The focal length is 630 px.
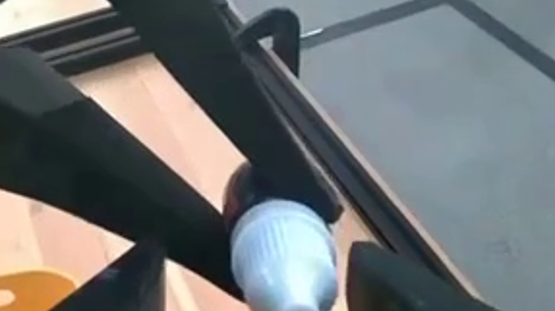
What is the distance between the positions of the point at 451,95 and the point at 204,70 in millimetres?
1881

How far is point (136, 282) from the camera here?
88 mm

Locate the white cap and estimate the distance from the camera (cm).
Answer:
(283, 269), 10.2 cm

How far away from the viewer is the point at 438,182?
5.450 ft

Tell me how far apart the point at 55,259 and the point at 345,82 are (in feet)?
5.147

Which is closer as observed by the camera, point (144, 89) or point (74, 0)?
point (144, 89)

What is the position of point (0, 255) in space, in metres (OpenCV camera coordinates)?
(-0.218, 0.079, 0.471)

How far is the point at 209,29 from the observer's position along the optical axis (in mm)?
107

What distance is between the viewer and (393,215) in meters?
0.487

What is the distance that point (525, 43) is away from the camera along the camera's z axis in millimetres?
2091

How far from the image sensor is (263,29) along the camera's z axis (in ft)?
2.112

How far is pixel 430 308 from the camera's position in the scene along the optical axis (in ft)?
0.274

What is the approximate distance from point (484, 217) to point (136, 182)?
155.9 centimetres

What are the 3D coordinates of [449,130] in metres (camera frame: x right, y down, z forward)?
(0.462, -0.067, 1.801)

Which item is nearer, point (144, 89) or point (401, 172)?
point (144, 89)

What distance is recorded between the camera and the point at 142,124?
581 mm

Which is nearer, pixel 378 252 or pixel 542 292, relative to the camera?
pixel 378 252

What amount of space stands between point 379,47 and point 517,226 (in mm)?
774
